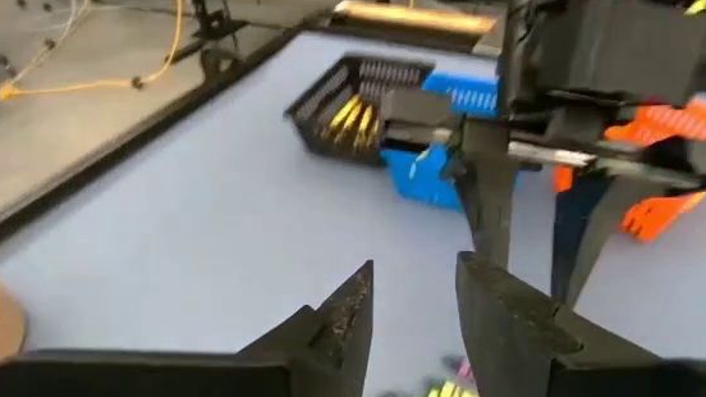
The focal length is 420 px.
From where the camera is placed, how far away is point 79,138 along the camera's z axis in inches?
81.31

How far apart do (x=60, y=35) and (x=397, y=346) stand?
379.4cm

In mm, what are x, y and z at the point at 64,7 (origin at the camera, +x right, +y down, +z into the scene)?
(-2423, -1609, 3554)

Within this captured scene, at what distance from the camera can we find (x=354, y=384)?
0.248 ft

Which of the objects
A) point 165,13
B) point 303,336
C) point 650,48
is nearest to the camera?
point 303,336

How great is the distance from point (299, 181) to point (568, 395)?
368mm

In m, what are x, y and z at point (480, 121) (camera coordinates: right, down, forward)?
(0.061, -0.037, 0.196)

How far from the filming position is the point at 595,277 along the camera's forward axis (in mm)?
302

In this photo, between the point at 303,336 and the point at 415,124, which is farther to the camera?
the point at 415,124

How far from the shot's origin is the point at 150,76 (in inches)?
98.60

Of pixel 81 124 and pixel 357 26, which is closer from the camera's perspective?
pixel 357 26

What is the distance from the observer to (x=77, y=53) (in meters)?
2.864

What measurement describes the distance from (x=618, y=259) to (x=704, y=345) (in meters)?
0.076

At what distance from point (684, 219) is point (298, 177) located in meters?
0.345

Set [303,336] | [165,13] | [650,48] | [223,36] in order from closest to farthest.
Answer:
[303,336]
[650,48]
[223,36]
[165,13]

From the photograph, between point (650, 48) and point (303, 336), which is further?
point (650, 48)

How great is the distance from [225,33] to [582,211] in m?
3.081

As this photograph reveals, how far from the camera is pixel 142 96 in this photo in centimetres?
233.2

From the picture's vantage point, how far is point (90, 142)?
79.82 inches

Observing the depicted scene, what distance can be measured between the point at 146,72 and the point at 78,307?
262.3 cm

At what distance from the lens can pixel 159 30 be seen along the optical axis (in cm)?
303.8

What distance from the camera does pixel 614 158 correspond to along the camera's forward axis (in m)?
0.198

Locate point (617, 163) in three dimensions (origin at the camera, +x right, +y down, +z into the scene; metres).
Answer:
(0.128, -0.017, 0.195)
